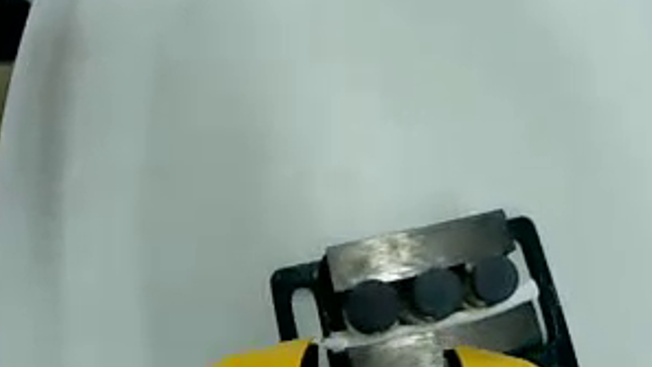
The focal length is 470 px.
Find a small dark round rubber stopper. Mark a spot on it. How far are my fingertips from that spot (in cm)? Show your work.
Where the fingertips would meet: at (381, 335), depth ≈ 12.5 cm
Small dark round rubber stopper: at (372, 304), depth ≈ 15.5 cm
Ahead = object depth − fingertip depth = 15.5 − 12.5 = 3.0 cm
Right of the fingertips ≈ -0.2 cm
Down from the fingertips ≈ 0.2 cm
Total distance = √(ahead² + right² + down²) = √(3.0² + (-0.2)² + 0.2²) = 3.0 cm
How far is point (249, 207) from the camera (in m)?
0.237
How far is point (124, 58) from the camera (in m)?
0.279
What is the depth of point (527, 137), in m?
0.265
